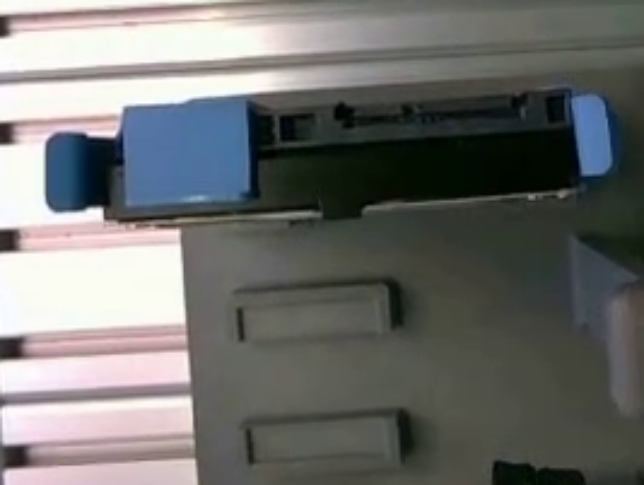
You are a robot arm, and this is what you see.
How much distance separates the camera from the stand at pixel <437, 384>?
approximately 35 centimeters
How much distance separates the camera from the disk at pixel <341, 155>?
approximately 20 centimeters
How much distance separates the camera from the surface at <213, 384>?
approximately 36 centimeters
How much distance separates the camera from the surface at <502, 416>?
approximately 35 centimeters
How much distance separates the camera from the surface at <249, 54>?
approximately 36 centimeters
How much distance separates the camera from the surface at <384, 194>?
approximately 20 centimeters
Report the depth value at the surface at <100, 459>.
approximately 38 centimeters
The surface at <264, 242> is less than 70 centimeters from camera, true?
yes
